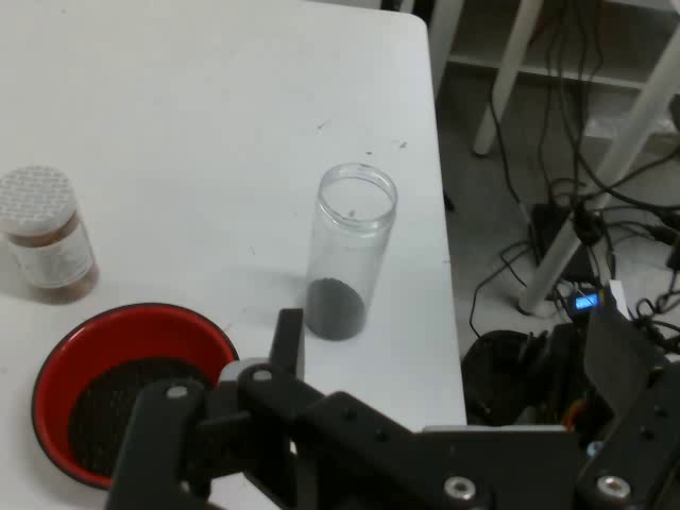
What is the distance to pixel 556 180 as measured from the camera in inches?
61.64

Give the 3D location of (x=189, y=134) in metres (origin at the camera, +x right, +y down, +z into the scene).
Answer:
(-0.177, -0.140, 0.753)

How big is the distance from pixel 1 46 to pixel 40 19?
0.224 feet

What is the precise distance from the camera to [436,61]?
4.684ft

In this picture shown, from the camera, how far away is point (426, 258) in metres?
0.683

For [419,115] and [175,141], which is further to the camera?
[419,115]

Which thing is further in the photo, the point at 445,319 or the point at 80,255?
the point at 445,319

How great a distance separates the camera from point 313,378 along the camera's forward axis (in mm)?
586

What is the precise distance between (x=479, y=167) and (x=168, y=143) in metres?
0.991

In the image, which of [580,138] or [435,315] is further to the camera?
[580,138]

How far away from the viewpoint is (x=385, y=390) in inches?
23.09

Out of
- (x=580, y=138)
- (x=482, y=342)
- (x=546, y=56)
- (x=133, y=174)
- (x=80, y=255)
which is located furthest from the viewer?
(x=580, y=138)

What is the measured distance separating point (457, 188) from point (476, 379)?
558 millimetres

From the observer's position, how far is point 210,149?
0.743 m

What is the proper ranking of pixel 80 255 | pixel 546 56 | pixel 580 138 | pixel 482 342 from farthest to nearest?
1. pixel 580 138
2. pixel 546 56
3. pixel 482 342
4. pixel 80 255

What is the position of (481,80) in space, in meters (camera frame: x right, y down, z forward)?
(0.386, -0.478, 1.771)

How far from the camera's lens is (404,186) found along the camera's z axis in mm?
743

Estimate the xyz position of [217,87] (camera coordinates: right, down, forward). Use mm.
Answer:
(-155, -209, 807)

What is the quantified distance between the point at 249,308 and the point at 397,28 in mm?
513

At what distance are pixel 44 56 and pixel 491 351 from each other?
31.65 inches

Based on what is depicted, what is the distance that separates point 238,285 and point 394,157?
0.258 m

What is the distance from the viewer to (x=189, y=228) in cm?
67.2

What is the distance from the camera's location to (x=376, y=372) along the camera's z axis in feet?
1.957
